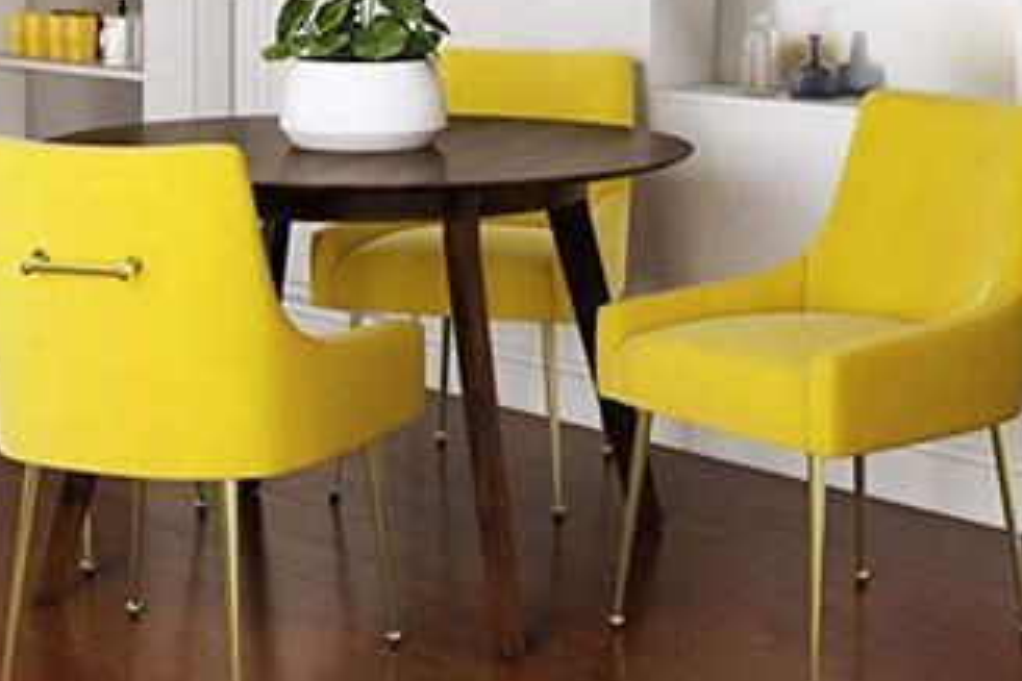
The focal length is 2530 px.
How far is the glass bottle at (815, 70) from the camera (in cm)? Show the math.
Edges: (814, 33), (814, 100)
Actual span ≈ 14.4 cm
Span in pixels = 100 − 33 = 67 px
Depth = focal length × actual span ÷ span in pixels = 2530 × 14.4 ÷ 67 = 543.8 cm
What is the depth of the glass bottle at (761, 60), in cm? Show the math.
Edges: (759, 15), (761, 96)
Actual span ≈ 17.7 cm
Span in pixels = √((761 − 759)² + (96 − 15)²) = 81 px
Depth = focal length × actual span ÷ span in pixels = 2530 × 17.7 ÷ 81 = 552.9 cm
